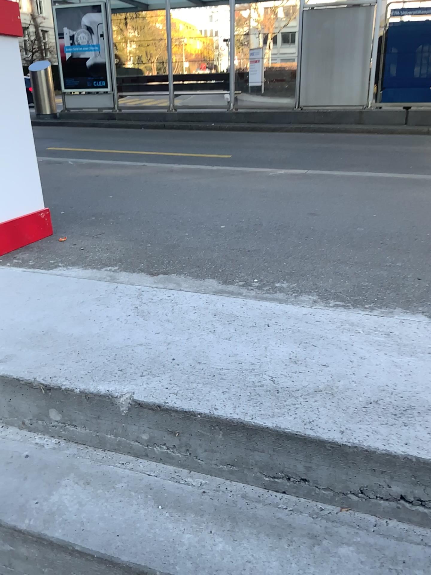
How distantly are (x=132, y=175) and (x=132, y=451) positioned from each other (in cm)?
333

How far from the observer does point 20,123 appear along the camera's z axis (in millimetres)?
2307

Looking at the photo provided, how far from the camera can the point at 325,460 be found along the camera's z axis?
1048 mm

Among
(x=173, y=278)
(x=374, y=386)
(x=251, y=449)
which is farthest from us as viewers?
(x=173, y=278)

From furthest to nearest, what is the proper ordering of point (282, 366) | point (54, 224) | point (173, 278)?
1. point (54, 224)
2. point (173, 278)
3. point (282, 366)

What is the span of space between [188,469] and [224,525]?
19cm

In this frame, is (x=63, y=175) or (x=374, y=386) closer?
(x=374, y=386)

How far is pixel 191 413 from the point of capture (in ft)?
3.73

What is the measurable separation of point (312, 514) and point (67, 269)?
1411 millimetres

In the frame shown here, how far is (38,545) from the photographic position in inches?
41.5

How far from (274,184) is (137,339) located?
2624 millimetres

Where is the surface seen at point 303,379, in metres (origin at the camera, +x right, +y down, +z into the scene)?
(0.23, 0.25, 1.23)

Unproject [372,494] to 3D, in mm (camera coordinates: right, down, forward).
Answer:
(341, 460, 1031)

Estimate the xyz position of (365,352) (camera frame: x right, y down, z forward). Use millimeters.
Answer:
(428, 202, 1349)

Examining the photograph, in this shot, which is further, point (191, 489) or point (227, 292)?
point (227, 292)

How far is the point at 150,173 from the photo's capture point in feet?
14.2

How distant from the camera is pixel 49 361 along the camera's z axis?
1.34 metres

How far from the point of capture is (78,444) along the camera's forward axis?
127cm

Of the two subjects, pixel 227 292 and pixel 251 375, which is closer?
pixel 251 375

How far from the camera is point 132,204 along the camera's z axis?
317 centimetres

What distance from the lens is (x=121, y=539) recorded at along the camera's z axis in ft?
3.27

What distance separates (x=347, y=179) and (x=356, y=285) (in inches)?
91.6

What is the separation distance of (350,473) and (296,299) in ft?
2.54
